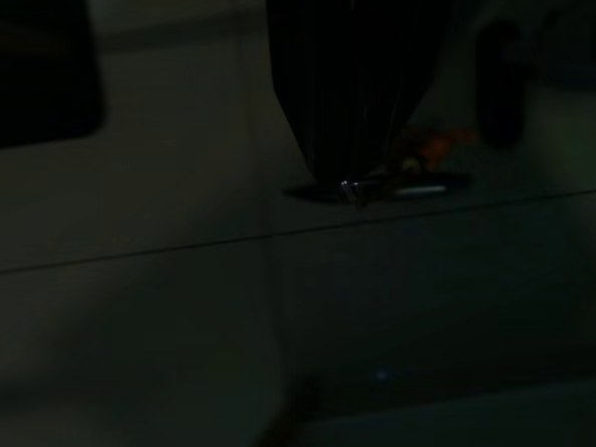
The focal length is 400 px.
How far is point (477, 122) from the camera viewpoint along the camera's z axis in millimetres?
594

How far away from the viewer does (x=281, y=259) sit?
645 mm

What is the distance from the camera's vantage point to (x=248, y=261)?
25.61 inches

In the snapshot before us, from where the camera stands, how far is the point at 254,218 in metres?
0.645

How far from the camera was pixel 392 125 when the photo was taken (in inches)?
3.28

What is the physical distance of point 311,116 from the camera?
3.10 inches

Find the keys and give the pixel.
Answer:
(410, 175)
